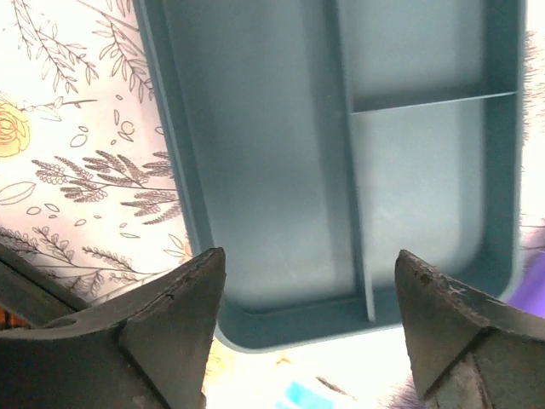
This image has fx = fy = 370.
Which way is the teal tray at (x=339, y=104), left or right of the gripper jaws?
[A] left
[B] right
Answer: [B]
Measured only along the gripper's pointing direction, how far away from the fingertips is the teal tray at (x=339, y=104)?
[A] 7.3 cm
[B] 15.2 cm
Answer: [A]
